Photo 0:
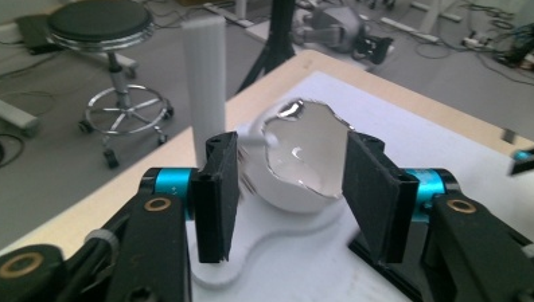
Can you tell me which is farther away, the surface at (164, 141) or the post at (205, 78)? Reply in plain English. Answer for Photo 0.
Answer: The surface at (164, 141), I'd say.
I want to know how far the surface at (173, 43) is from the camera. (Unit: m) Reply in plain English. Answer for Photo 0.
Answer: 1.90 m or so.
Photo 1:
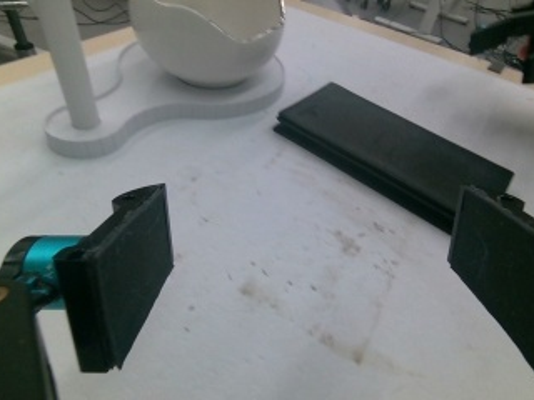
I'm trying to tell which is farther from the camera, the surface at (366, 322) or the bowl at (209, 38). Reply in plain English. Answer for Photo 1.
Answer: The bowl at (209, 38) is the farther one.
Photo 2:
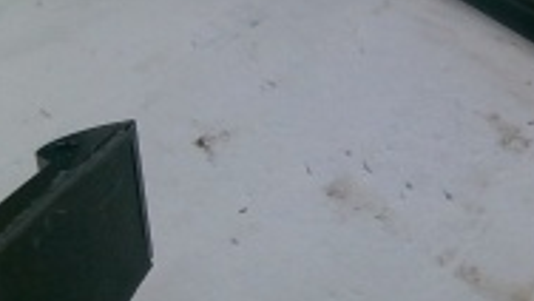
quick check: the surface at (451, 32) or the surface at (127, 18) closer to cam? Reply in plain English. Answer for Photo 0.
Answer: The surface at (127, 18), it seems.
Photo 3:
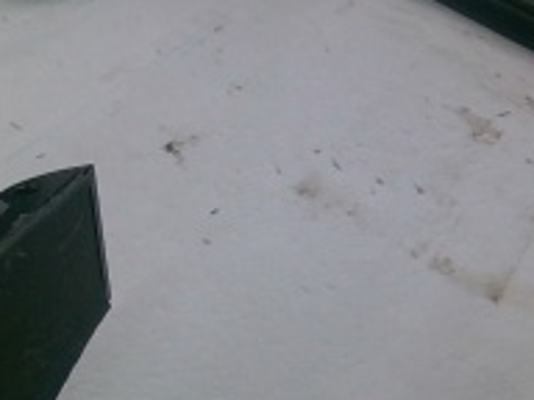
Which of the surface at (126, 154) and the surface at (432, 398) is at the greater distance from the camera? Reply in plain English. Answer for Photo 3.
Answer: The more distant is the surface at (126, 154).
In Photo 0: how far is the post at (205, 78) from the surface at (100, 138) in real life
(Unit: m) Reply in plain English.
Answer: Somewhere around 1.35 m.
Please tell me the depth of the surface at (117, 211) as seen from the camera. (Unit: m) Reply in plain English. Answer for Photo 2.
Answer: 0.10 m.
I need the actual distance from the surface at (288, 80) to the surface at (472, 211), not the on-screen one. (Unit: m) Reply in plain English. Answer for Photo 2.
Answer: About 0.09 m, straight-line.
